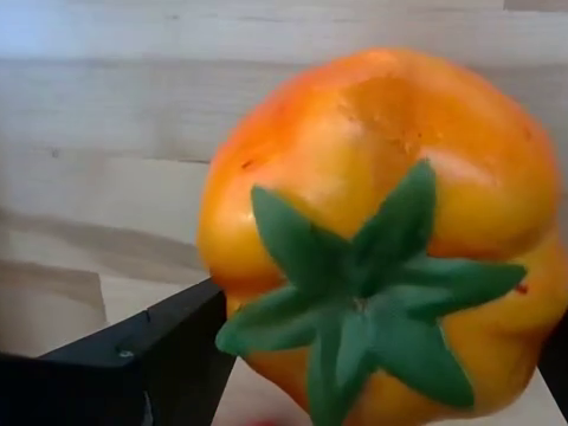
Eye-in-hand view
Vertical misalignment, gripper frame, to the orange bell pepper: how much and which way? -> Up: 3.2 cm
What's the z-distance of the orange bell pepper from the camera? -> Approximately 6.6 cm
